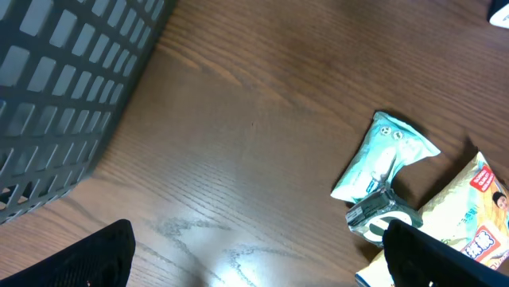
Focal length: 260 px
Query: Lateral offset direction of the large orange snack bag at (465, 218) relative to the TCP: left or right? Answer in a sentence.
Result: It's right for the large orange snack bag.
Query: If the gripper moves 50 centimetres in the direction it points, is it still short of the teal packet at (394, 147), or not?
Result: no
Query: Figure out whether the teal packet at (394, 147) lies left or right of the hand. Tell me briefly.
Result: Right, that's it.
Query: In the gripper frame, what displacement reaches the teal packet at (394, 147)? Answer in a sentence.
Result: The fingertips will meet the teal packet at (394, 147) after a gripper-frame move of 16.8 centimetres to the right, 6.7 centimetres down and 20.7 centimetres forward.
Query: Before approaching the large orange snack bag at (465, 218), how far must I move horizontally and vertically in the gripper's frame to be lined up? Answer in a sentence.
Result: Move the gripper 23.8 centimetres to the right and 13.1 centimetres down.
